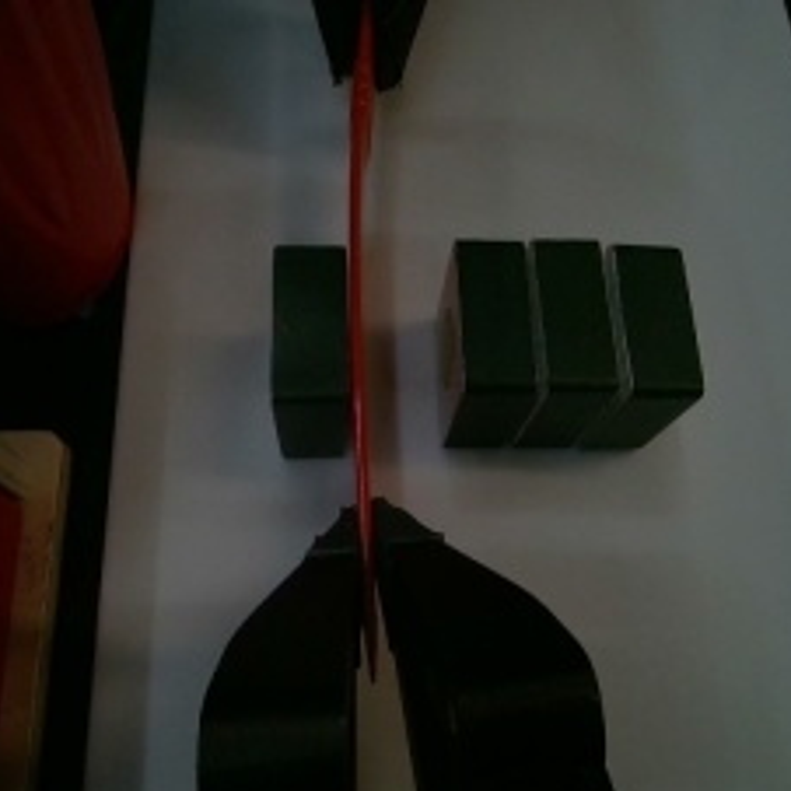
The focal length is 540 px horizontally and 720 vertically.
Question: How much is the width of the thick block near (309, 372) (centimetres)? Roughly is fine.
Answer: 2cm.

